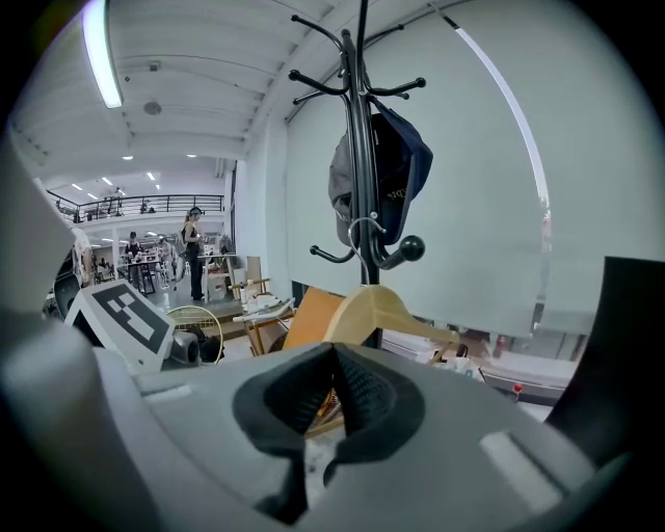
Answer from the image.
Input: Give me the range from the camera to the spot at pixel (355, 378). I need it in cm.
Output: 7.5 cm
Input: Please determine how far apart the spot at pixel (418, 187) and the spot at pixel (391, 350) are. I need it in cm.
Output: 93.6 cm
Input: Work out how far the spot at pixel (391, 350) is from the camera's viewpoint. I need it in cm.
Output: 85.8 cm
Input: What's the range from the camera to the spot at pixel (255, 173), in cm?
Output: 169.0 cm
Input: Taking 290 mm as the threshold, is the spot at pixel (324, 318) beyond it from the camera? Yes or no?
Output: Yes
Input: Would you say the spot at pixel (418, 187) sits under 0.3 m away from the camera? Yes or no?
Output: Yes
